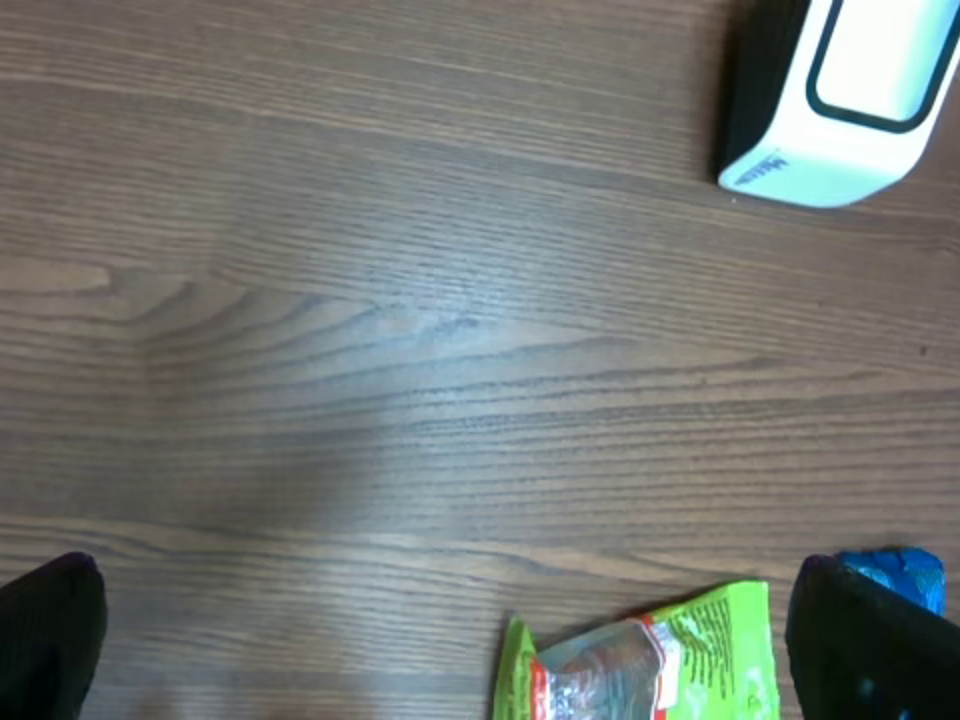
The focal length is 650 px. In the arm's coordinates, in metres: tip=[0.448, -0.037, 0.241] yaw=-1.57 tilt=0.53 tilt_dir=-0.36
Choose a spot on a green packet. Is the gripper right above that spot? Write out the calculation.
Green packet: at (677, 663)
Where the gripper would land: (339, 442)
Offset right in the picture ≈ 0.181 m
Offset up in the picture ≈ -0.120 m
Picture right, in the arm's axes = (cos(yaw), sin(yaw)) = (cos(-1.57), sin(-1.57)) = (0.001, -1.000)
Picture up, in the arm's axes = (-sin(yaw), cos(yaw)) = (1.000, 0.001)
Move = offset right · picture right + offset up · picture up = 0.181 · (0.001, -1.000) + (-0.120) · (1.000, 0.001) = (-0.120, -0.181) m
Target = tip + move = (0.448, -0.037) + (-0.120, -0.181) = (0.328, -0.218) m
Distance to move = √((-0.120)² + (-0.181)²) = 0.217 m
Lined up (within 0.02 m)? 0.217 ≥ 0.02, so no
